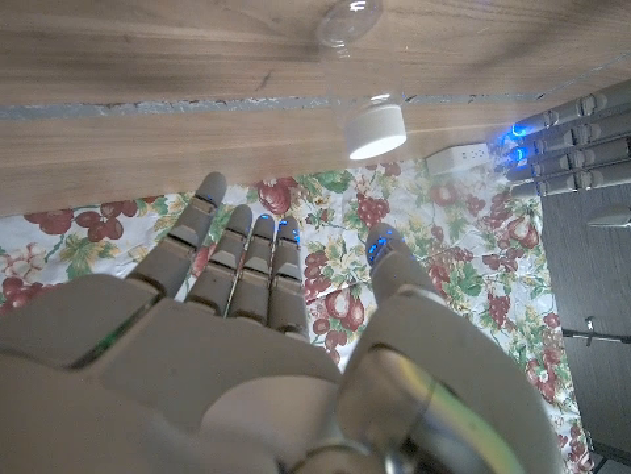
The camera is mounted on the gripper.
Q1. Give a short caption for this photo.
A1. Robot hands over a fruit-print tablecloth

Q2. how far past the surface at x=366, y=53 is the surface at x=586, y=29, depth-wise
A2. 4.8 inches.

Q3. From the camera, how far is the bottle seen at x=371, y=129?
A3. 7.0 inches.

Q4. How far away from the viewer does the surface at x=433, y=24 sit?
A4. 8.9 inches.

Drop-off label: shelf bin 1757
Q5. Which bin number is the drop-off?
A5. Bin 1757

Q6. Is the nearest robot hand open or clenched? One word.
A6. Open

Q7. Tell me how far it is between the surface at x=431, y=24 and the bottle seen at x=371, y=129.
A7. 4.3 inches.

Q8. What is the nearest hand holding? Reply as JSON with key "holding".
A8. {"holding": null}

